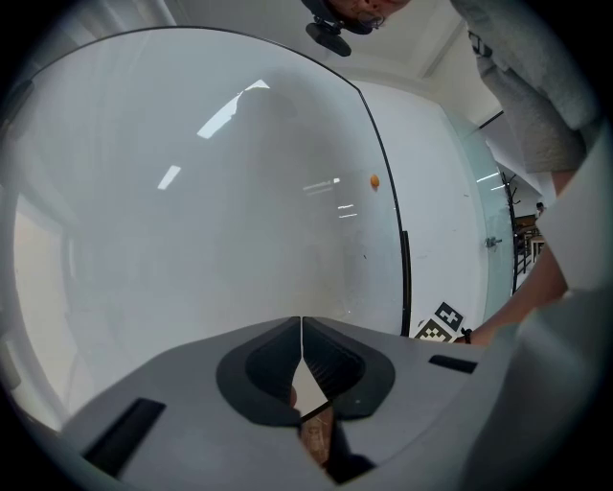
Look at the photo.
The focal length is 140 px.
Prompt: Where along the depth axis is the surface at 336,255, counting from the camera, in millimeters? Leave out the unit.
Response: 218

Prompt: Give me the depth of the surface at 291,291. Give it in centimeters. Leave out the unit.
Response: 17.3

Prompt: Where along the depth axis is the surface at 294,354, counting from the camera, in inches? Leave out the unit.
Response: 3.7

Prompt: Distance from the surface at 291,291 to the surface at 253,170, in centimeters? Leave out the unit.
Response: 15.4

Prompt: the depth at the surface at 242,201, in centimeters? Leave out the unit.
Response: 14.7

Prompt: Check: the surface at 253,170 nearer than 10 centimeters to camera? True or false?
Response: False.

